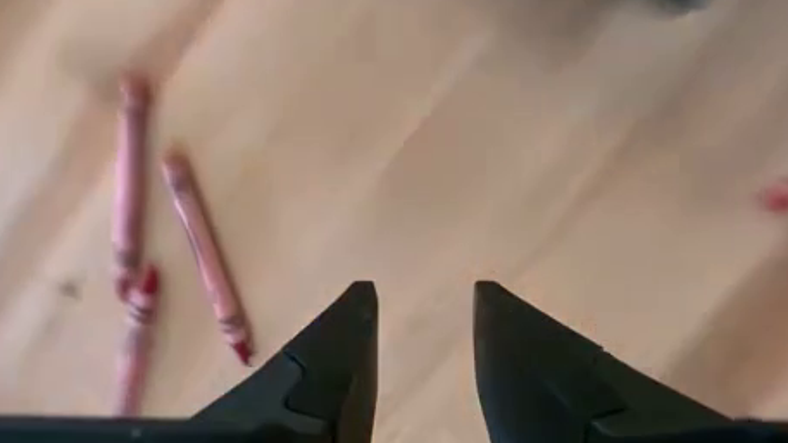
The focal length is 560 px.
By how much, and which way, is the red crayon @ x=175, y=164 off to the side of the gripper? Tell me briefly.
9.3 cm left to line up with the red crayon @ x=175, y=164.

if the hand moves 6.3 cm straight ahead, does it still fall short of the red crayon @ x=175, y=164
Yep

